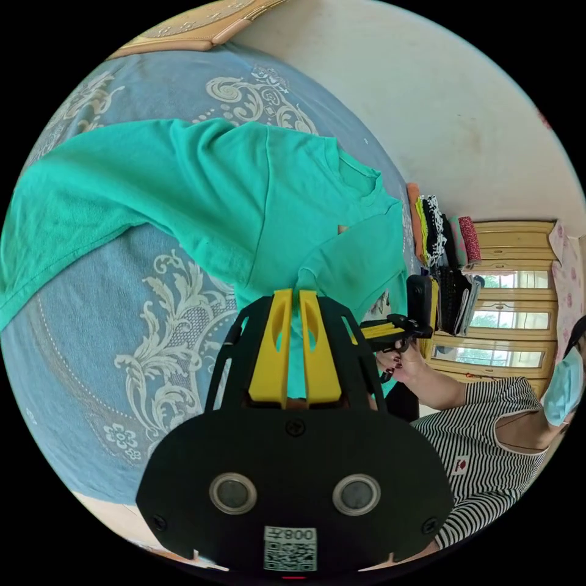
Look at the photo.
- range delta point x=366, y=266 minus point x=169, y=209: 29 cm.
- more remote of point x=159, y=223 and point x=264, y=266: Point x=264, y=266.
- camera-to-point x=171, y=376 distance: 15 cm.
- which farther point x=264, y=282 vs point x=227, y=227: Point x=264, y=282.
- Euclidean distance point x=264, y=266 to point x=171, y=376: 18 cm.
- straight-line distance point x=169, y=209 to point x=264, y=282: 14 cm.
